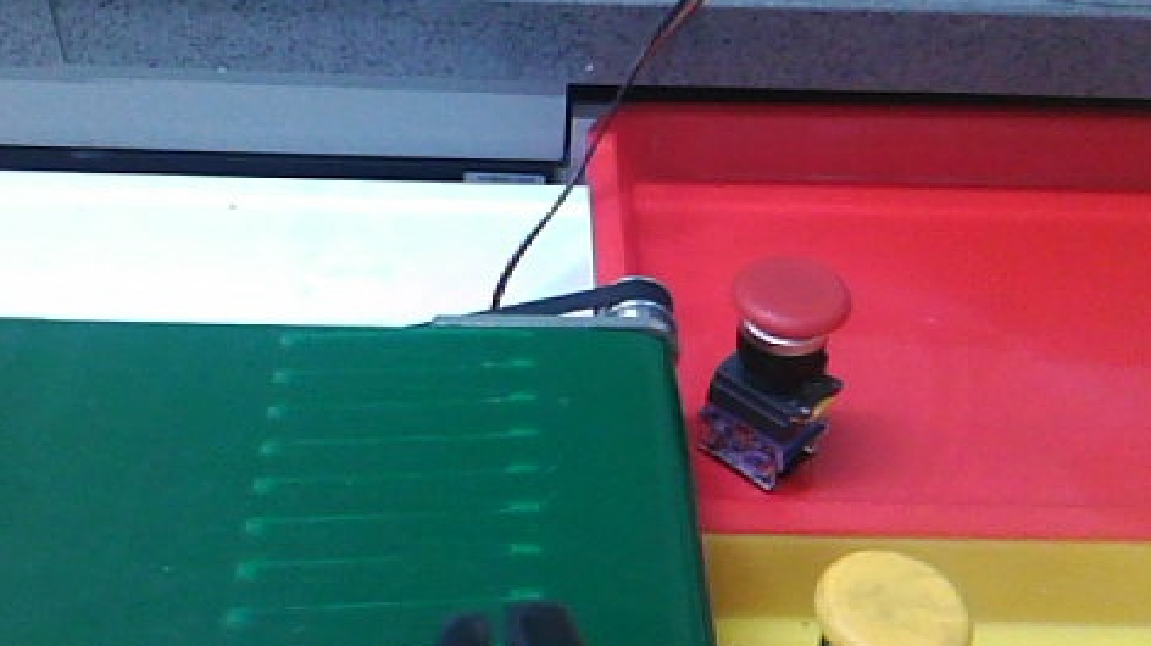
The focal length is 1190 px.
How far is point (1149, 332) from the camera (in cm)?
49.1
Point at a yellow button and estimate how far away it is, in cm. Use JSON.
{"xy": [893, 615], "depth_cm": 29.5}
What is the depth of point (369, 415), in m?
0.356
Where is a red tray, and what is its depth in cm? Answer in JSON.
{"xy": [1054, 357], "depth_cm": 47.9}
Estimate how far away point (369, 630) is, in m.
0.301
